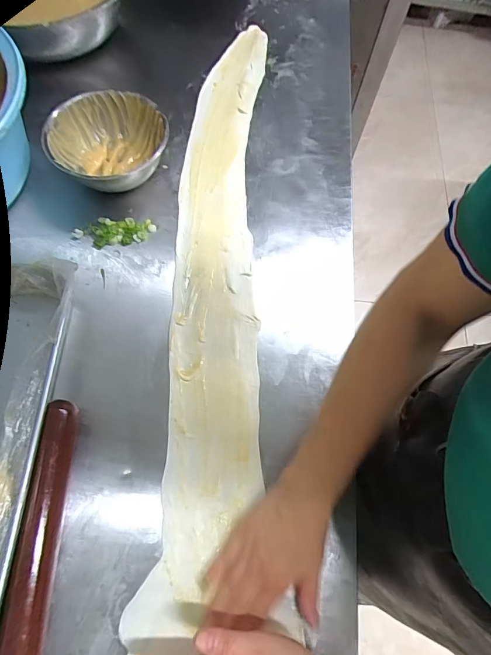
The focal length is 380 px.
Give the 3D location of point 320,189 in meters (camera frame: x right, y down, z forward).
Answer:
(0.118, -0.217, 0.602)

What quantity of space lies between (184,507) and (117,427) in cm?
12.1

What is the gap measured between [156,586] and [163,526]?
55 mm

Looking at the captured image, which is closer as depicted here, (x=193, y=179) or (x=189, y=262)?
(x=189, y=262)

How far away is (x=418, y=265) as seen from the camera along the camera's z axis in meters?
0.33

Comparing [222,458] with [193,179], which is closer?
[222,458]

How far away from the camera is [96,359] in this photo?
1.573 feet

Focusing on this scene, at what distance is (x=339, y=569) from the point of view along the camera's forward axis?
0.41m

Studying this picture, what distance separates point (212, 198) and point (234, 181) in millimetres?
49

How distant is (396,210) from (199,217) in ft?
4.58

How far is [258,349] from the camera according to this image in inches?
19.36

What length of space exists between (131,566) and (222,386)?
0.21 metres

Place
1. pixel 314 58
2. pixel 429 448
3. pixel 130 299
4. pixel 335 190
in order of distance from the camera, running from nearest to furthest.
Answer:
pixel 429 448 < pixel 130 299 < pixel 335 190 < pixel 314 58

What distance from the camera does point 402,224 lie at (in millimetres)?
1672

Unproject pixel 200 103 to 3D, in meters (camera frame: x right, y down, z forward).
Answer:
(-0.078, -0.391, 0.670)

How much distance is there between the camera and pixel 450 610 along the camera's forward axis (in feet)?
1.19

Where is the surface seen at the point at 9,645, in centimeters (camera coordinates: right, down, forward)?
(-20.8, 28.0, 33.7)

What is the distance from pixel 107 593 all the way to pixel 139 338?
0.907ft

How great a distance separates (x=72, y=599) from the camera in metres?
0.38

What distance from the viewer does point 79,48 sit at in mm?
721

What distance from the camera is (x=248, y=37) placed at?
2.532 ft

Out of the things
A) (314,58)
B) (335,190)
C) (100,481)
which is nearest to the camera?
(100,481)
